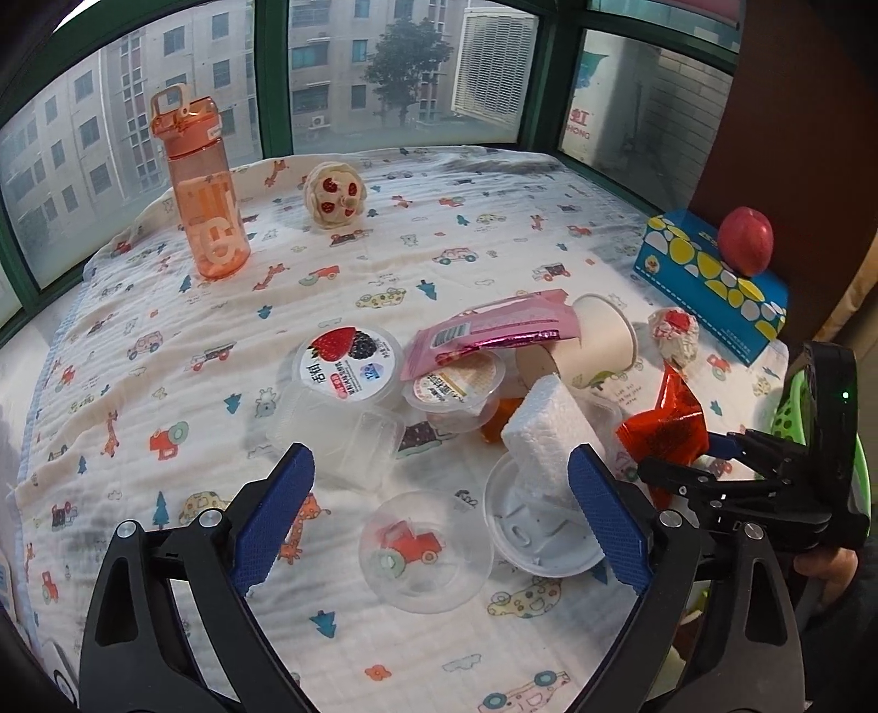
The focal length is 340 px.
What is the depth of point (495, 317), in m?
0.239
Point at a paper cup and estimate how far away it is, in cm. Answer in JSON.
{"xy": [604, 350], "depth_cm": 24.0}
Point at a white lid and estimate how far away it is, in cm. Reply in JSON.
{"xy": [538, 538], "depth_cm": 18.9}
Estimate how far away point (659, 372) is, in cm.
29.2
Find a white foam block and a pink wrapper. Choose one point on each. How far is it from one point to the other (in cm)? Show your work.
White foam block: pixel (547, 426), depth ≈ 16.8 cm
Pink wrapper: pixel (532, 318), depth ≈ 22.3 cm
Gap across the image ≈ 6.3 cm
Depth gap = 22.3 − 16.8 = 5.5 cm
Distance = √(gap across the image² + depth gap²) = √(6.3² + 5.5²) = 8.4 cm
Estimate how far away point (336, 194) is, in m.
0.369
